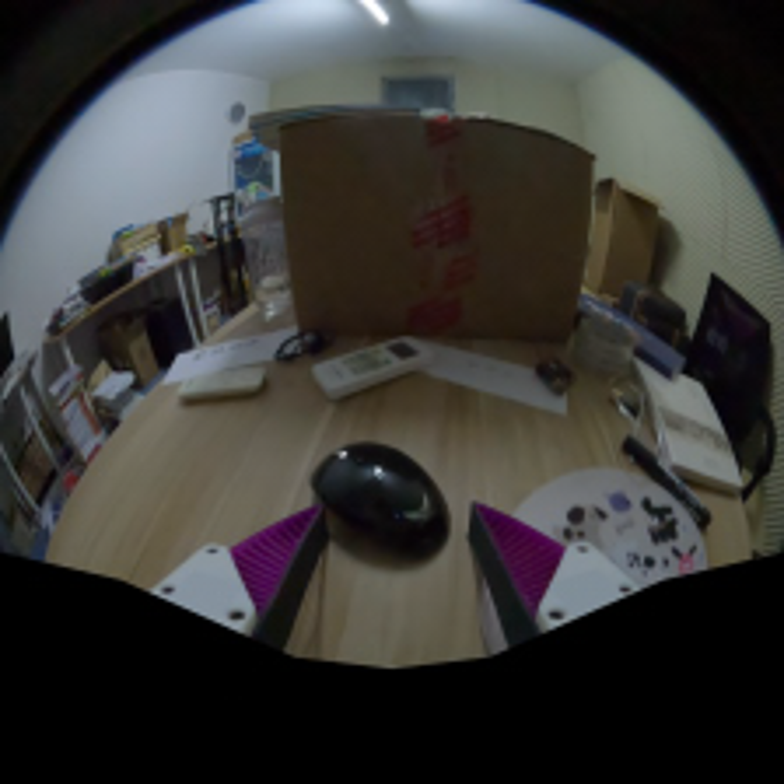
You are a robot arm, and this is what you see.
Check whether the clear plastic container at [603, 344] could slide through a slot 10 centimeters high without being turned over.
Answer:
yes
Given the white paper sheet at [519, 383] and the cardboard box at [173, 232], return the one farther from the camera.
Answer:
the cardboard box
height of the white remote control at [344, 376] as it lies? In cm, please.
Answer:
approximately 1.9 centimeters
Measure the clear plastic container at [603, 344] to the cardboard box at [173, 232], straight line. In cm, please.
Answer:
approximately 268.3 centimeters
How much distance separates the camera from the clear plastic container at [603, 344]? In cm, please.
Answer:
approximately 33.6 centimeters
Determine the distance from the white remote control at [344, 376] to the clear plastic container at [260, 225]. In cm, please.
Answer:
approximately 32.0 centimeters
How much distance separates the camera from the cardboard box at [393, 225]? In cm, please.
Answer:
approximately 33.1 centimeters
